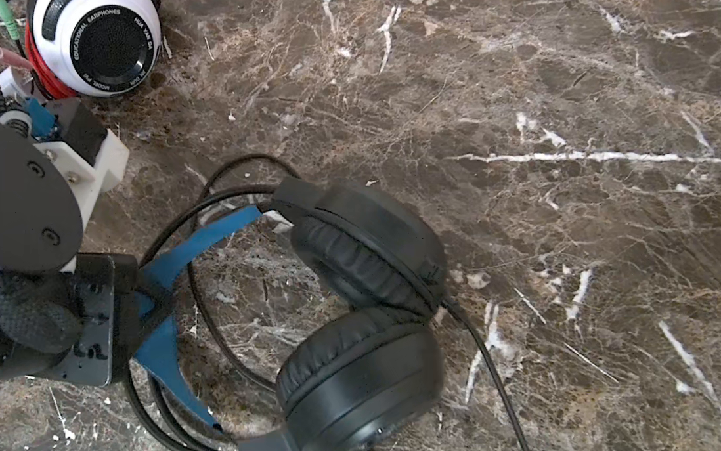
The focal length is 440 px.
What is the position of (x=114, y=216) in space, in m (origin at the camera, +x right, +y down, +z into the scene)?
(-0.208, -0.006, 0.355)

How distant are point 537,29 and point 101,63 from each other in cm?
37.0

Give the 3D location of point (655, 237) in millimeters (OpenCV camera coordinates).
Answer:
(212, 10, 346)

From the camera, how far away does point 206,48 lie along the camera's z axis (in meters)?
0.418

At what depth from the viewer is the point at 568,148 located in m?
0.374

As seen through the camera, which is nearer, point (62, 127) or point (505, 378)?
point (62, 127)

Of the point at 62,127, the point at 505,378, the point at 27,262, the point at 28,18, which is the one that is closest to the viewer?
the point at 27,262

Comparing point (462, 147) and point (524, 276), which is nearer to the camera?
point (524, 276)

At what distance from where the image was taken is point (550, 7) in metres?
0.426

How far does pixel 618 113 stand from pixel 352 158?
0.214 m

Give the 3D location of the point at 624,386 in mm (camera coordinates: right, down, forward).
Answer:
(174, 102, 307)

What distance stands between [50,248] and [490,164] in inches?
12.33

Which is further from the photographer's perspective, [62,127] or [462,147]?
[462,147]

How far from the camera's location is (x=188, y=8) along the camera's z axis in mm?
437

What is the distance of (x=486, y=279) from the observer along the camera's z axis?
33.4cm

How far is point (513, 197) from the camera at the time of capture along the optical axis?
0.358m

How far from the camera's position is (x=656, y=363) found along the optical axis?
312mm

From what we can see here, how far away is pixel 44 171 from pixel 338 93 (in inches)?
10.93

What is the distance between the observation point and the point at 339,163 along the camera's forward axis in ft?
1.218

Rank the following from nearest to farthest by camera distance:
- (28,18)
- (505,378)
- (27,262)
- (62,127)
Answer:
(27,262)
(62,127)
(505,378)
(28,18)

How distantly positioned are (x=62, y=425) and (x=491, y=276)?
1.089ft

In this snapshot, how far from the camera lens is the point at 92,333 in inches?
8.36

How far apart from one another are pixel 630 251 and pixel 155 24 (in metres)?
0.407
